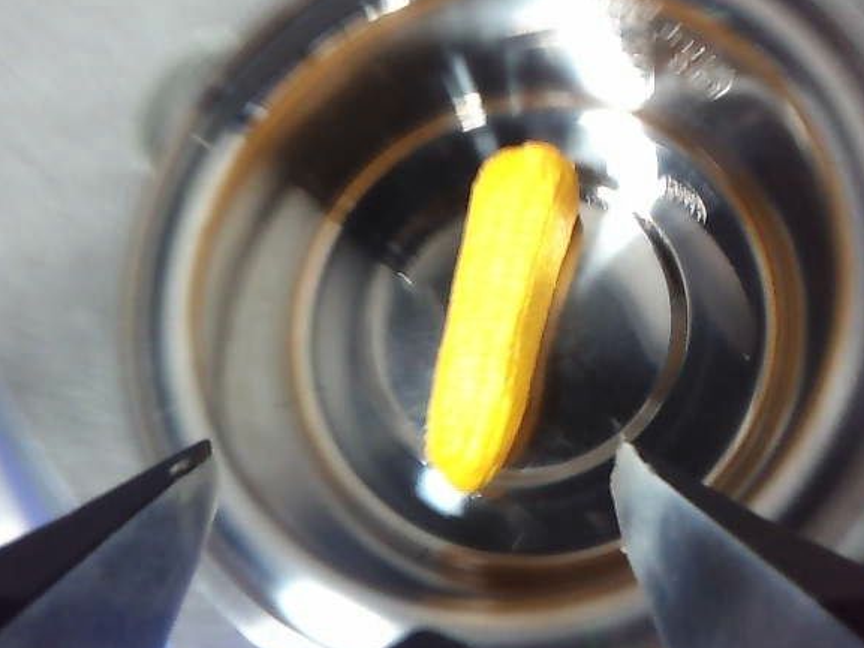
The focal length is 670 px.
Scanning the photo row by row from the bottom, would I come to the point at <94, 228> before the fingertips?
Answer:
no
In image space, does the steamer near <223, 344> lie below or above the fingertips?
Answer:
above
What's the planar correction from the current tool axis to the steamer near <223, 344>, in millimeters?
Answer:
68 left, then 20 down
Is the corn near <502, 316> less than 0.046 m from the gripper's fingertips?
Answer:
no
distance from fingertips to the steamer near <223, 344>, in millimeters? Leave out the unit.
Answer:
129
